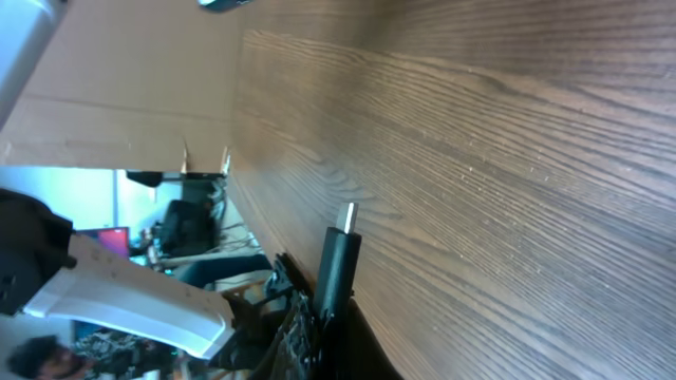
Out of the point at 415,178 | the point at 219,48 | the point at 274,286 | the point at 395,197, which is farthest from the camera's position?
the point at 219,48

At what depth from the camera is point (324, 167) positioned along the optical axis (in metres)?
0.50

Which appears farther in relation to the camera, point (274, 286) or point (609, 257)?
point (274, 286)

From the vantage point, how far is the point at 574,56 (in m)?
0.23

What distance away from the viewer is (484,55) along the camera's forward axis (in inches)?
11.42

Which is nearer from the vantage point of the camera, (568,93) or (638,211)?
(638,211)

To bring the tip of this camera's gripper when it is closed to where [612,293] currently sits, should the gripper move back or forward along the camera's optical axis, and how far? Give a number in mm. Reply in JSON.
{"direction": "forward", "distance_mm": 123}

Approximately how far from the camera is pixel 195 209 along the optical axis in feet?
10.75

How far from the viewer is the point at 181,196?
3488 mm

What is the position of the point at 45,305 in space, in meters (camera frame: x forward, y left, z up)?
(0.283, 0.241, -0.098)

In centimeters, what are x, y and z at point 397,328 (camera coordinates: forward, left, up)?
(37.9, -7.0, -15.5)

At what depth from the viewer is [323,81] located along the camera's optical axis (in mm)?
505

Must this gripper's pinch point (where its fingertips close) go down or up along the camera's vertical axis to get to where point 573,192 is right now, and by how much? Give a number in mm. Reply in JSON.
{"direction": "up", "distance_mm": 32}

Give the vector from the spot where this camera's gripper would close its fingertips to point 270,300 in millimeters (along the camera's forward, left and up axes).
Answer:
(457, 103, -145)

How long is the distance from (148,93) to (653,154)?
82.6cm

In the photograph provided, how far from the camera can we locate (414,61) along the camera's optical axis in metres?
0.35

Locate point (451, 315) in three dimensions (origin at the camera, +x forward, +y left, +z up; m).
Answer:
(0.319, -0.109, -0.118)

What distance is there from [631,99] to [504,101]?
82 mm

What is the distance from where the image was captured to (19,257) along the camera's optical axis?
0.817 ft

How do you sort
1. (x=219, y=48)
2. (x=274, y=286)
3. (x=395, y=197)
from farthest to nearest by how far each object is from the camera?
1. (x=219, y=48)
2. (x=274, y=286)
3. (x=395, y=197)

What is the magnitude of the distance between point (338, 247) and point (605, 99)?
23.1 centimetres

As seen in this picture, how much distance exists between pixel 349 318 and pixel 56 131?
2.729 ft

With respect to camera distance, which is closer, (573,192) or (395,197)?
(573,192)

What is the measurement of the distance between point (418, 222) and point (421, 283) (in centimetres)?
6.2

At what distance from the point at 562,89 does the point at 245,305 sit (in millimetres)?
415

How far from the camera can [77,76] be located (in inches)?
26.12

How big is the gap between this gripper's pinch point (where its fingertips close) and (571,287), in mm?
220
